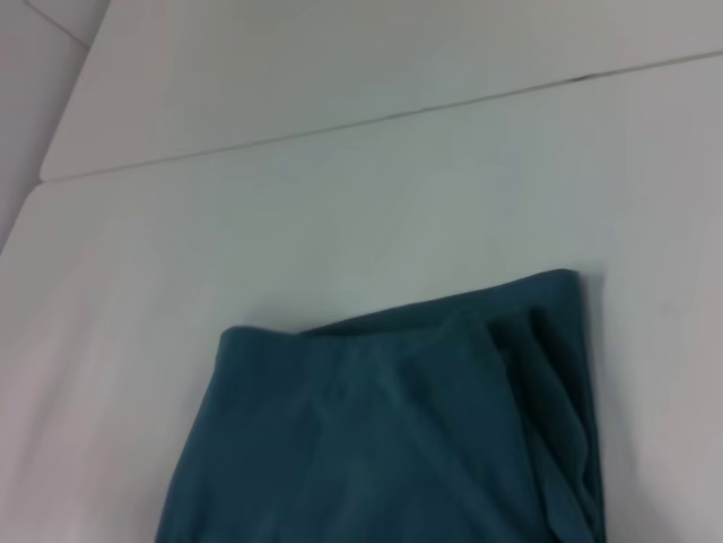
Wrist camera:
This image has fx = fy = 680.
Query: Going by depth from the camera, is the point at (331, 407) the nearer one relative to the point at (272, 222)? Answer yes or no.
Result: Yes
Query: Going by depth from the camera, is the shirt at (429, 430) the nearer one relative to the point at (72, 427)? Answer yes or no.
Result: Yes
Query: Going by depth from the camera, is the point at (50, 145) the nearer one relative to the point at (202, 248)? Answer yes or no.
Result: No
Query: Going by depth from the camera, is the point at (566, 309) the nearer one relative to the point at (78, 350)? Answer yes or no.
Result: Yes
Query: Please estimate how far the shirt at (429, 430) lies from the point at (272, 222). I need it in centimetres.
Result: About 24.2 cm
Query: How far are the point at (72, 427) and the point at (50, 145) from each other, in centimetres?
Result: About 46.5 cm
